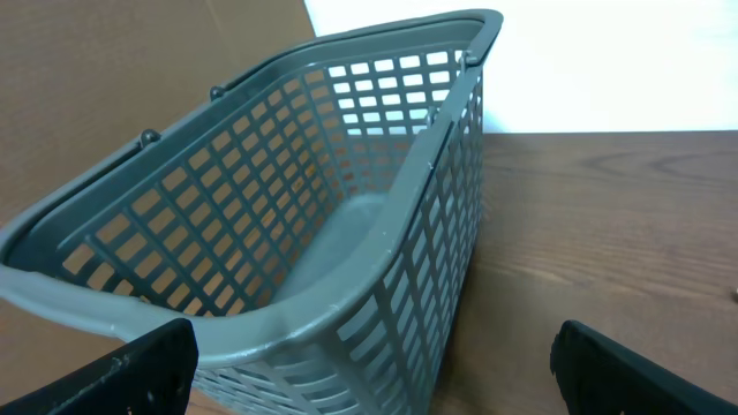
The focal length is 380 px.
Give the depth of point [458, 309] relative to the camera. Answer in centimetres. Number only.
43.8

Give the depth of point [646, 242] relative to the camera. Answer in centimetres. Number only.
43.8

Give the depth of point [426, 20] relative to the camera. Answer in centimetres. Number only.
42.3

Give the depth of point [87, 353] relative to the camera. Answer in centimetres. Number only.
44.4

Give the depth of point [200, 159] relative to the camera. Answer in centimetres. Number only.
38.3

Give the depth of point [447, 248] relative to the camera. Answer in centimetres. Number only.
29.9

